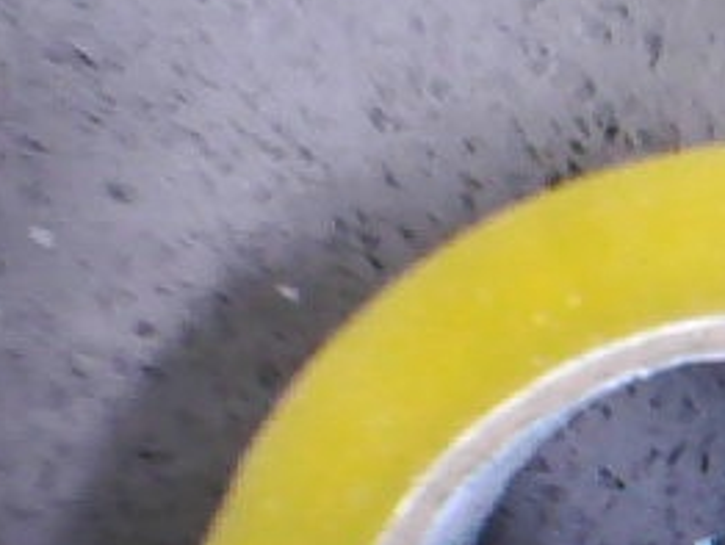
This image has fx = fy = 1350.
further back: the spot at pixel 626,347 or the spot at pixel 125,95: spot at pixel 125,95
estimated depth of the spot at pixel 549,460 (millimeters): 171
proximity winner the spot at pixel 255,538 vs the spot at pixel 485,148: spot at pixel 255,538
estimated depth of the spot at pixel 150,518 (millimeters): 189
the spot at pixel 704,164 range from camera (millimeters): 128
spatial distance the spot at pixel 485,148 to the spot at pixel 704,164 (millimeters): 52
